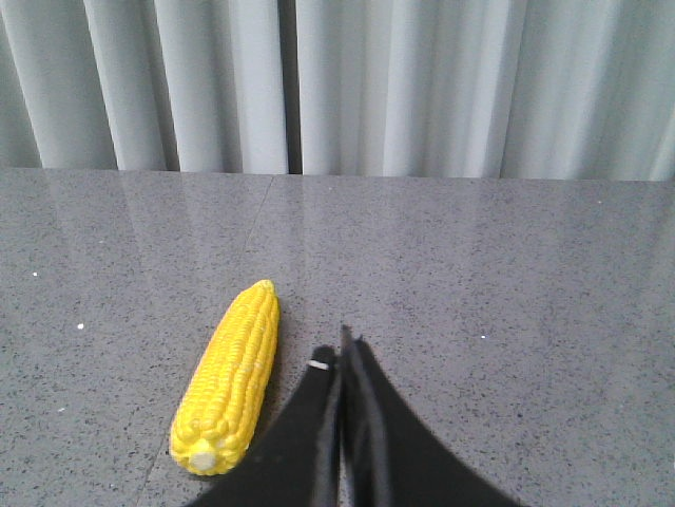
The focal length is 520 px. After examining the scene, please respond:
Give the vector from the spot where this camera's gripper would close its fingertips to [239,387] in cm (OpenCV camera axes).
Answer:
(-6.1, 5.7, 20.2)

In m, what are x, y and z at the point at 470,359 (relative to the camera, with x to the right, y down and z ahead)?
(0.107, 0.092, 0.406)

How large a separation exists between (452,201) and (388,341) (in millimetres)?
287

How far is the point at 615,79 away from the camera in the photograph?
0.665 meters

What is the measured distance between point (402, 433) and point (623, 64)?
0.724 metres

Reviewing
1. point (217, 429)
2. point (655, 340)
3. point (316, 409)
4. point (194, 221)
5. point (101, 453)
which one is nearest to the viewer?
point (316, 409)

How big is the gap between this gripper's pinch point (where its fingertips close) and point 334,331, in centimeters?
32.3

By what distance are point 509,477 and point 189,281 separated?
32.3 cm

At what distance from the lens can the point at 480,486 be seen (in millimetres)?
64

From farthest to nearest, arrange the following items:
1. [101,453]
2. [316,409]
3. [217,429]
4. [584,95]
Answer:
[584,95], [101,453], [217,429], [316,409]

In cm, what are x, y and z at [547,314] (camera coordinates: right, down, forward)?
(18.6, 6.3, 45.5)

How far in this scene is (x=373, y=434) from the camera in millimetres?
77

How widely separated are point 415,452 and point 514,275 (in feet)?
1.533

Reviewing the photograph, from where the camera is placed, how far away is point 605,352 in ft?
1.355

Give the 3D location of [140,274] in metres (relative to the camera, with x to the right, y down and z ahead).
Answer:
(-0.189, 0.032, 0.511)

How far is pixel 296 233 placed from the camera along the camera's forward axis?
0.583 meters

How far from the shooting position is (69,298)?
18.74 inches

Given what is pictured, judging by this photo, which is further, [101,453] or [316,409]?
[101,453]

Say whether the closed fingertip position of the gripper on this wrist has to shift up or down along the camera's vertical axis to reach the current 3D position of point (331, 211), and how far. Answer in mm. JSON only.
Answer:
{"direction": "up", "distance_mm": 68}

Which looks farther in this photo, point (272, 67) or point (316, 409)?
point (272, 67)

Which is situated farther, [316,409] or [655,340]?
[655,340]

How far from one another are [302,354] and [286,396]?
45 millimetres

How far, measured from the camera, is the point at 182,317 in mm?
453

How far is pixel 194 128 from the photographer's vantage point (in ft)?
2.350

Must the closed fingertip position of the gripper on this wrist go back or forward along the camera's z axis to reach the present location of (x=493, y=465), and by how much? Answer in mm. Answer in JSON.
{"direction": "forward", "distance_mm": 208}

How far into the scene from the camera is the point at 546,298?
0.475m

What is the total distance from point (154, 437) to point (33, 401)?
0.325 ft
